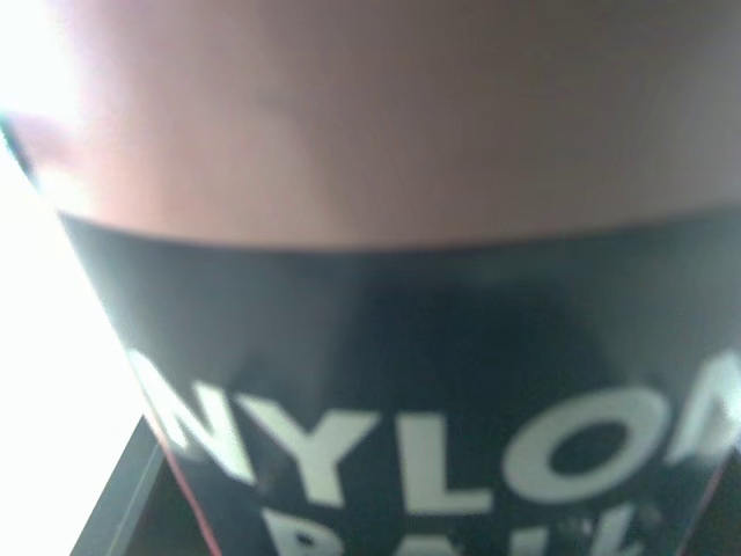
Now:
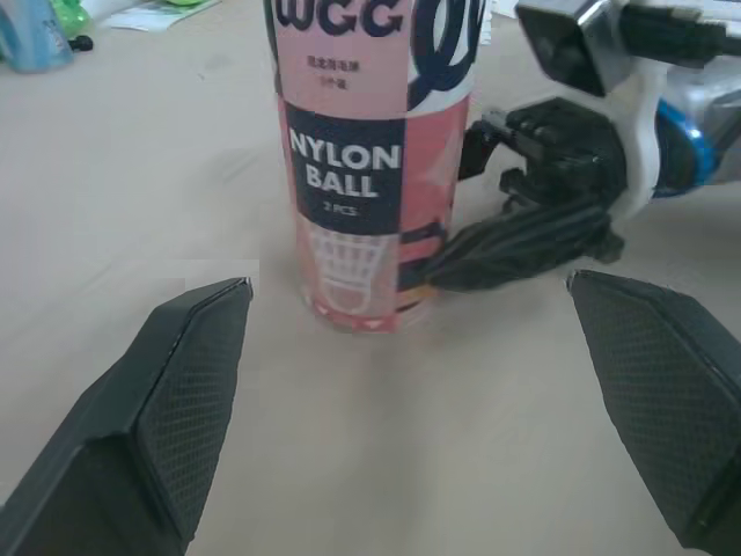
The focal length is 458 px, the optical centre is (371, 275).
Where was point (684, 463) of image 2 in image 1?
on the gripper
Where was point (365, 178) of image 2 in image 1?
moved
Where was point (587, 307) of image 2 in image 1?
on the gripper
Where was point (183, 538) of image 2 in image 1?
on the gripper
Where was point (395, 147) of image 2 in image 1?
moved
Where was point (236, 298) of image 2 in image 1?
on the gripper
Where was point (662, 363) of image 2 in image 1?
on the gripper
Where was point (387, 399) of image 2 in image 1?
out of view
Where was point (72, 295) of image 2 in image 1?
out of view
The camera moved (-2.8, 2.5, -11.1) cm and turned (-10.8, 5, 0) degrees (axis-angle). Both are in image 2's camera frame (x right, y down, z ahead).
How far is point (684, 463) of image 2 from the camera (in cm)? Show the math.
Match in image 1: it moves with the camera, so can't triangulate
Depth ≈ 6.4 cm
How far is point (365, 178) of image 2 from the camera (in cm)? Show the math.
Match in image 1: it moved, so can't triangulate
Depth ≈ 14.8 cm
